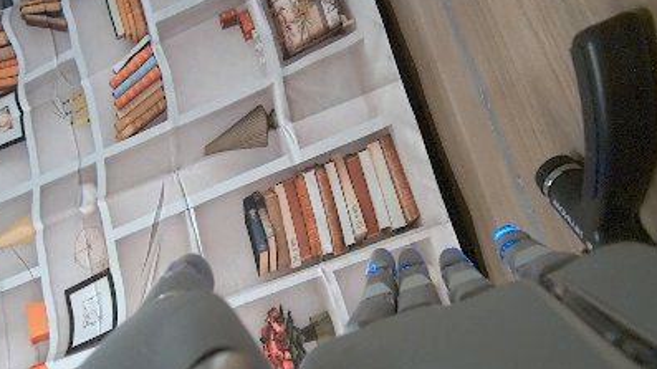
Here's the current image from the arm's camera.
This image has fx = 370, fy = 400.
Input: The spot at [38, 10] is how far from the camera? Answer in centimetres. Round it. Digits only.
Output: 76
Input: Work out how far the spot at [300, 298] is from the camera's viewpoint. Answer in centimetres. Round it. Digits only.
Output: 53
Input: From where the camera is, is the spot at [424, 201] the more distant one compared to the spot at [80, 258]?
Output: No.
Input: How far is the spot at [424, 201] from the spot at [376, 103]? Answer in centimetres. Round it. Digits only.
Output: 16
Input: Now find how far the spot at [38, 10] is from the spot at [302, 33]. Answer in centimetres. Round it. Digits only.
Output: 56
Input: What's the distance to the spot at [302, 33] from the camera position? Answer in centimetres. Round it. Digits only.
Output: 64
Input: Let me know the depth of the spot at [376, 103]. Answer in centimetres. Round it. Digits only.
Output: 57
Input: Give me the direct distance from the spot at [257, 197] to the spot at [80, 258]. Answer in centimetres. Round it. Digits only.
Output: 34
